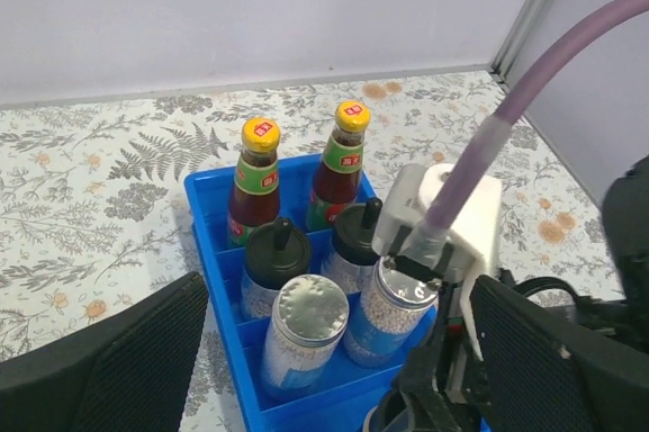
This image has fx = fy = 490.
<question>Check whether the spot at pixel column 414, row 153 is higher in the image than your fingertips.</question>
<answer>Yes</answer>
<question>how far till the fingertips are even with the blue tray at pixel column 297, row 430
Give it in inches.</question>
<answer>2.4in</answer>
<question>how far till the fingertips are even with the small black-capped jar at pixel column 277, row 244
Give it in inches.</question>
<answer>7.1in</answer>
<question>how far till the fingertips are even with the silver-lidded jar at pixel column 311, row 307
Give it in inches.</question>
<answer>4.2in</answer>
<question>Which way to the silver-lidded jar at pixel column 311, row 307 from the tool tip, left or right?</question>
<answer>Left</answer>
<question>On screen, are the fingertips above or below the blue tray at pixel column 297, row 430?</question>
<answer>Above</answer>
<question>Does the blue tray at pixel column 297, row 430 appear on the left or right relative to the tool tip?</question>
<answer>Left</answer>
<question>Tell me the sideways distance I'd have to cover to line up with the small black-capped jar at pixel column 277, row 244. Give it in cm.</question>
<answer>6.1cm to the left</answer>
